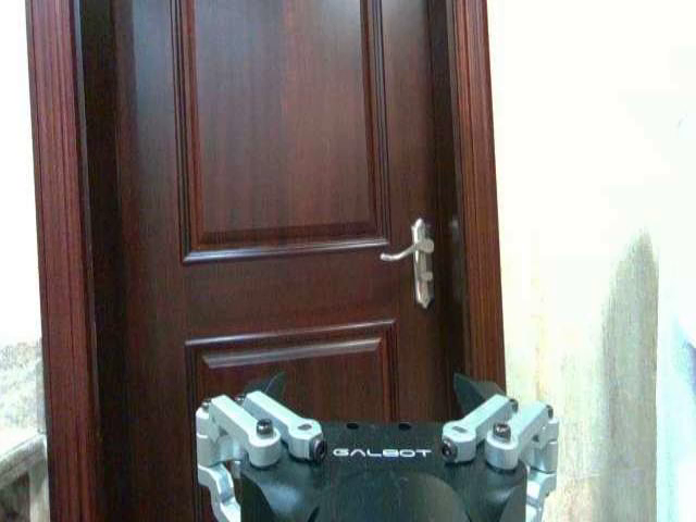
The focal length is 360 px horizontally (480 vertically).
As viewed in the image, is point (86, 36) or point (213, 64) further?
point (213, 64)

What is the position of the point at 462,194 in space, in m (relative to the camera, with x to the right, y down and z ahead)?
(0.208, -0.098, 0.703)

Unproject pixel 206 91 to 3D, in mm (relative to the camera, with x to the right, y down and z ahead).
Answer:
(-317, -264, 739)

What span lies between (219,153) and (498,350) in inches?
25.19

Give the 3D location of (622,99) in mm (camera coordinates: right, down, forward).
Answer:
(560, -254, 754)

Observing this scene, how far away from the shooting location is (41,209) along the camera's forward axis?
0.597m

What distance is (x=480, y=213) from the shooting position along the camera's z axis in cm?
69.2

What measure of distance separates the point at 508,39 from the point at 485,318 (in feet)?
1.401

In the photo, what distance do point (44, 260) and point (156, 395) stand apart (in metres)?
0.268

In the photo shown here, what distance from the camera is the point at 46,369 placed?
23.14 inches

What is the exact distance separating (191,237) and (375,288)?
0.396 m

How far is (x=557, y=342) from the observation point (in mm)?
722

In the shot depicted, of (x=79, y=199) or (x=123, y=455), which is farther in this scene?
(x=123, y=455)

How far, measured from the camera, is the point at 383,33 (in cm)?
79.2

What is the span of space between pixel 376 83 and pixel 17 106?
2.178ft

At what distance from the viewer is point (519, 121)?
0.725m

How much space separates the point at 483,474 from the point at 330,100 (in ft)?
2.399

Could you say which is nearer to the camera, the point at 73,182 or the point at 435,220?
the point at 73,182

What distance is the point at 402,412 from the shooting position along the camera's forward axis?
782mm

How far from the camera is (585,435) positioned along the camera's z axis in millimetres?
724

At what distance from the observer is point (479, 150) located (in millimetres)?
695
